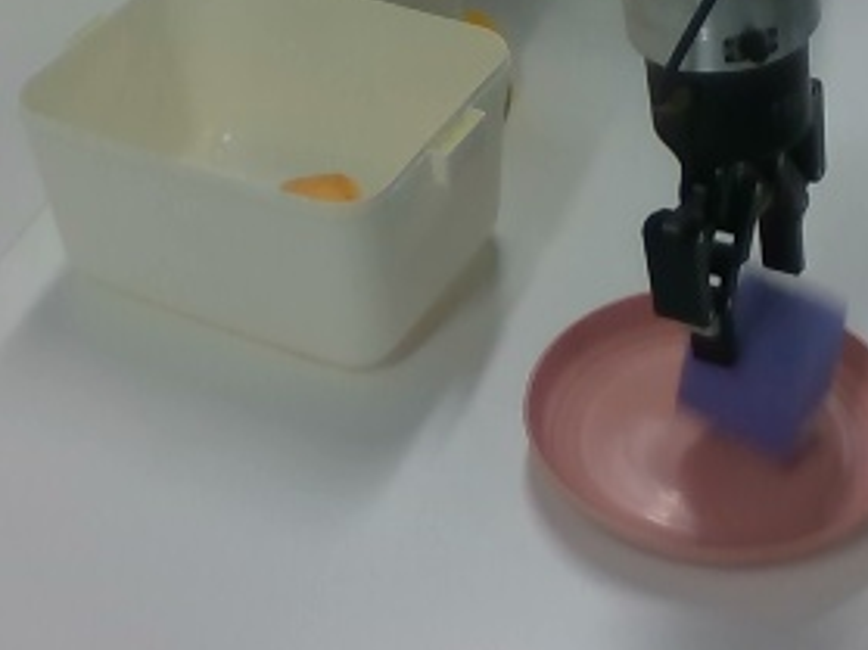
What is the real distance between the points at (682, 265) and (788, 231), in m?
0.118
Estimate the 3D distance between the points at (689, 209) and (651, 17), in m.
0.099
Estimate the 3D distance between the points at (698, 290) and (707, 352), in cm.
5.7
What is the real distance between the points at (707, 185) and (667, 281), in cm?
4.9
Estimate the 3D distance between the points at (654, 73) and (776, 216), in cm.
14.6
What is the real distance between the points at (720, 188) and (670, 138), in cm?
3.3
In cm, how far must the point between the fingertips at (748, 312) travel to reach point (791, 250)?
4.0
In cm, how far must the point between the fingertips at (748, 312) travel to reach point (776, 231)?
4.4
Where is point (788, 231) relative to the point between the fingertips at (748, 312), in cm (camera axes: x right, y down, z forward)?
2.1, -4.1, 0.2
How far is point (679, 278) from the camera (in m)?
0.870
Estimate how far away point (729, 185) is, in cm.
87.8
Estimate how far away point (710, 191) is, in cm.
87.0
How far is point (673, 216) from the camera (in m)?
0.867
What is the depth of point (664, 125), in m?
0.869
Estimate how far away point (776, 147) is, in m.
0.858
